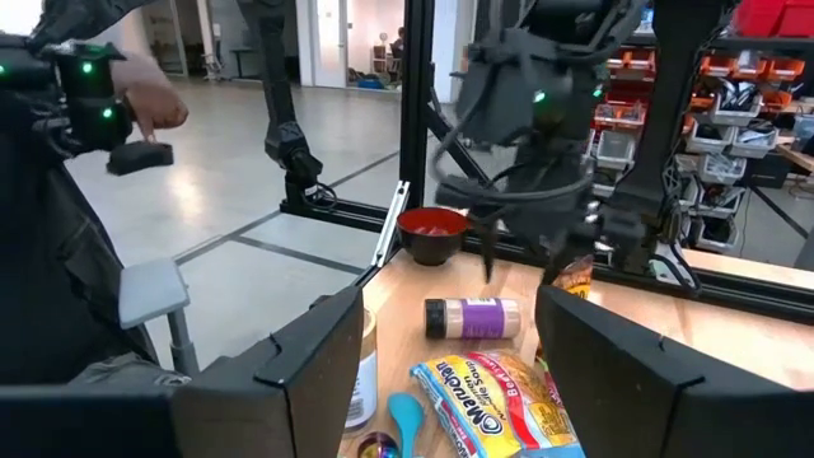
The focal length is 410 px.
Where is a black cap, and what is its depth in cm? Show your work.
Position in the image: (435, 318)
Edge pixels: (435, 299), (435, 337)
Apparent span = 337 - 299 = 38 px
Physical span: about 4.4 cm
Distance = focal length * physical span / apparent span = 410 * 4.4 / 38 = 47.5 cm
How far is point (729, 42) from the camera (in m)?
1.68
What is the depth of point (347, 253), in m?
2.37
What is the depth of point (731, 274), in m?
0.63
